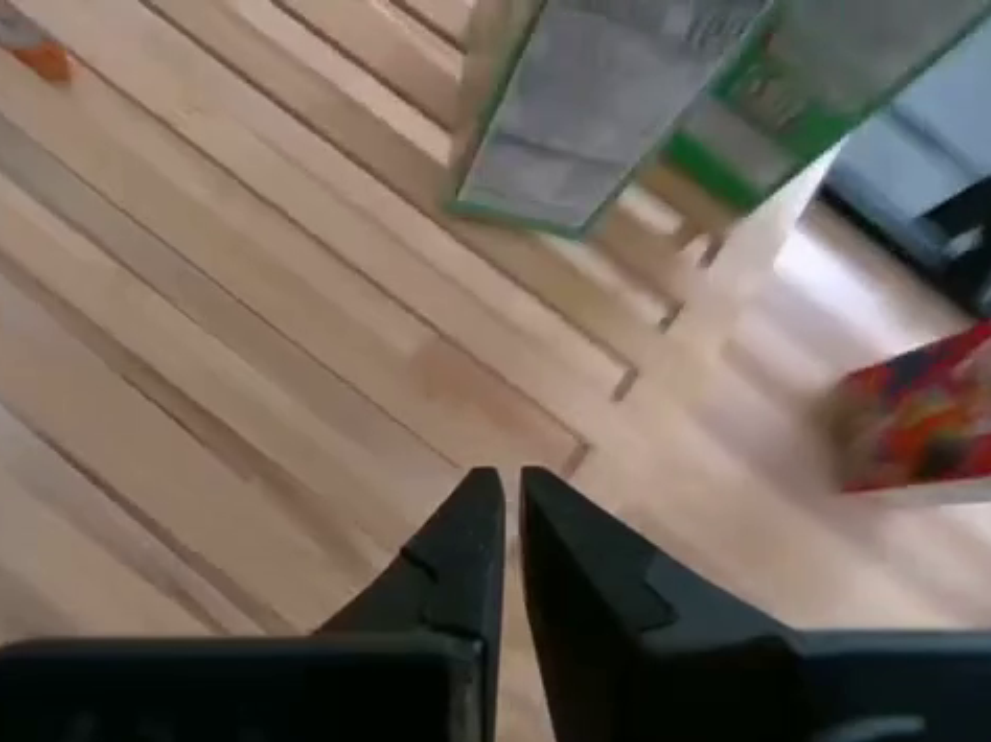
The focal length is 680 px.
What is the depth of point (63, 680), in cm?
3.5
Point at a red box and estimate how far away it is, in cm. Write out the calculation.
Pixel: (981, 408)
Endpoints: (967, 484), (969, 330)
Apparent size = √((969 − 967)² + (484 − 330)²) = 154 px
Real size ≈ 7.4 cm
Distance = focal length × real size ÷ apparent size = 680 × 7.4 ÷ 154 = 32.7 cm
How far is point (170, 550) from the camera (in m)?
0.158
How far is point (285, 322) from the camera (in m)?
0.178
